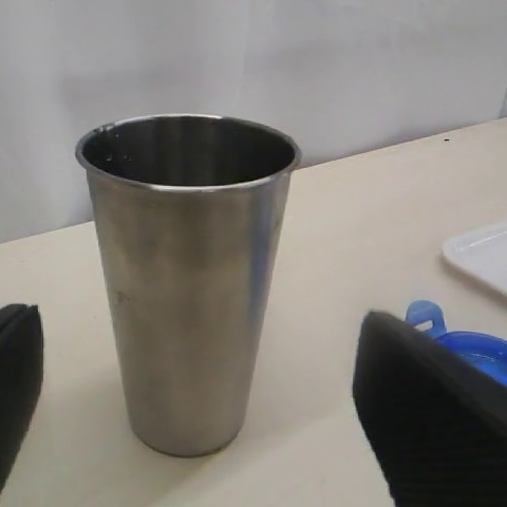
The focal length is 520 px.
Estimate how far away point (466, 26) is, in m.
0.630
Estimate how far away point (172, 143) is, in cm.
24.6
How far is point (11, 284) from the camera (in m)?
0.381
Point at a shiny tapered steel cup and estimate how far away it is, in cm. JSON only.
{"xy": [186, 285], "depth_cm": 19.2}
